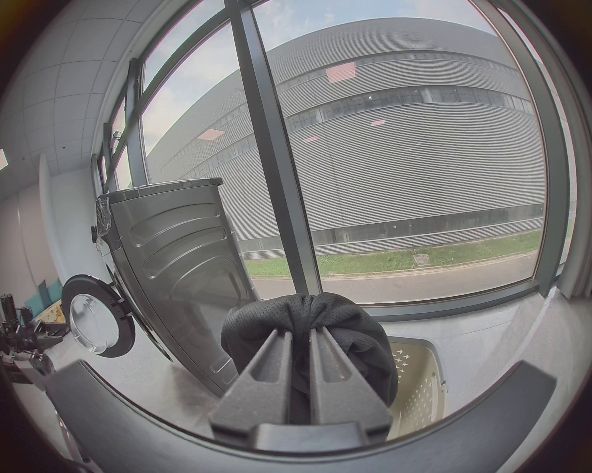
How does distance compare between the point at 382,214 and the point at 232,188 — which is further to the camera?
the point at 232,188

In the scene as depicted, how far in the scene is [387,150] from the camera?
0.50m

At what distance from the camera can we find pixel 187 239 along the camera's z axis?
40.7 cm

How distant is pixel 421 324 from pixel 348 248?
1.848 feet

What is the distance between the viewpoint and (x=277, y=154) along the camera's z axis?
57.2 centimetres

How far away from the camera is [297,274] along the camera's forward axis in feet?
2.34

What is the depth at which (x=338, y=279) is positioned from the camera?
787 millimetres

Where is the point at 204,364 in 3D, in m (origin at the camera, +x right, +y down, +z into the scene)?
(-0.283, 0.399, 0.368)

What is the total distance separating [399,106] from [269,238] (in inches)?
32.51

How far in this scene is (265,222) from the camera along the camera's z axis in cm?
80.1

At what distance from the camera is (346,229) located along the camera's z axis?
669 mm

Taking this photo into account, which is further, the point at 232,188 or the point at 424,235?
the point at 232,188

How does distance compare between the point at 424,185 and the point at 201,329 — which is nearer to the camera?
the point at 201,329

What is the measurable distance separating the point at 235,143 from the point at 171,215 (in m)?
0.55

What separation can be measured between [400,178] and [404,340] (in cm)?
53.0

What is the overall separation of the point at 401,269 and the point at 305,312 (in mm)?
749

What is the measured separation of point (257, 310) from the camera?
0.08m

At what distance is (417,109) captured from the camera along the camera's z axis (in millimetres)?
402

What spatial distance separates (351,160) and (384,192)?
179mm

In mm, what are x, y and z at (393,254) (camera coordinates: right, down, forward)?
(429, 81, 634)

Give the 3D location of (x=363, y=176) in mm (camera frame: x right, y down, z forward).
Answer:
(257, -228, 564)

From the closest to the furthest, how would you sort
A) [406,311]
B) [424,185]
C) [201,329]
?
1. [201,329]
2. [424,185]
3. [406,311]

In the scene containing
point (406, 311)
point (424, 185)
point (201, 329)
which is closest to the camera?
point (201, 329)
